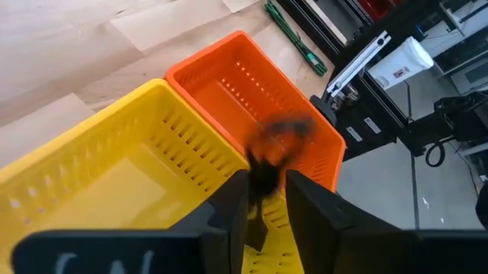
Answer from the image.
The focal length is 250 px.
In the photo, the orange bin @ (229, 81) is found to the left of the gripper.
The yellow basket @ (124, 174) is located 117 millimetres from the end effector's fingertips.
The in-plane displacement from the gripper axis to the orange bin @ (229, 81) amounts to 28 millimetres to the left and 23 millimetres up.
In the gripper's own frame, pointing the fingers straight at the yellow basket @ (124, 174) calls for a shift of 97 millimetres to the left and 28 millimetres down.
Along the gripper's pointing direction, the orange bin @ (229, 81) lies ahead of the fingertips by 178 millimetres.
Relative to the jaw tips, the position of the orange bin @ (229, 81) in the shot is higher.
